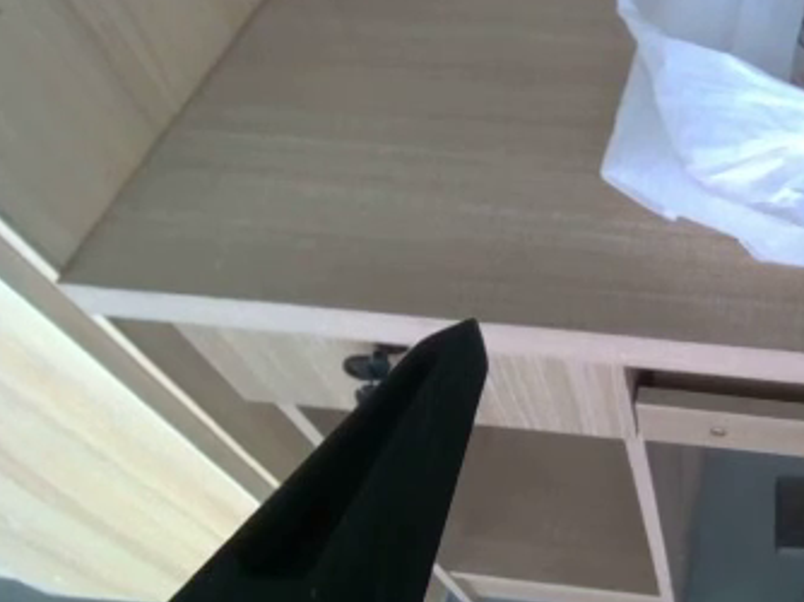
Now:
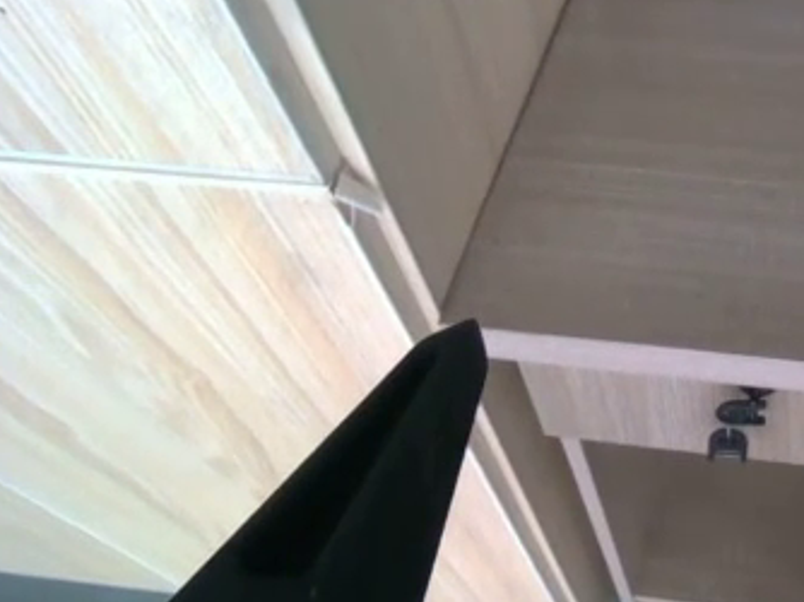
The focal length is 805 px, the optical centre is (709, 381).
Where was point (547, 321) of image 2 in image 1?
[161, 280]
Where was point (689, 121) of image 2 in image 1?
[359, 94]
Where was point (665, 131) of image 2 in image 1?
[333, 103]
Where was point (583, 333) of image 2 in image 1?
[192, 291]
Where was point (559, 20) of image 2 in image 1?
[265, 1]
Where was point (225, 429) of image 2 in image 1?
out of view
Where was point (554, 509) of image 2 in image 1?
hidden
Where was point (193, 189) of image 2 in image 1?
out of view
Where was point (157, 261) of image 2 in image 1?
out of view
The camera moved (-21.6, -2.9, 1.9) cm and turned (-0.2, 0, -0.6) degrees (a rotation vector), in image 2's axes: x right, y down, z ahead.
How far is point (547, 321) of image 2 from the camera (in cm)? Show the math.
In image 1: (161, 280)
Lens distortion: small
With the camera's turn undone = (161, 280) rotated by (0.2, 0, 0.6) degrees = (162, 271)
Disparity in x = 162 - 547 = -385 px
Pixels from centre = 162 - 709 = -547 px
Depth = (focal length * move right - pixels from centre * move ahead) / disparity = (805 * (-21.6) - (-547) * 1.9) / (-385) = (-17388 - (-1039.3)) / (-385) = -16348.7 / (-385) = 42.5 cm
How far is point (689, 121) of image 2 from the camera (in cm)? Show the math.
In image 1: (359, 94)
Lens distortion: small
With the camera's turn undone = (359, 94) rotated by (0.2, 0, 0.6) degrees = (362, 87)
Disparity in x = 362 - 689 = -327 px
Pixels from centre = 362 - 709 = -347 px
Depth = (focal length * move right - pixels from centre * move ahead) / disparity = (805 * (-21.6) - (-347) * 1.9) / (-327) = (-17388 - (-659.3)) / (-327) = -16728.7 / (-327) = 51.2 cm
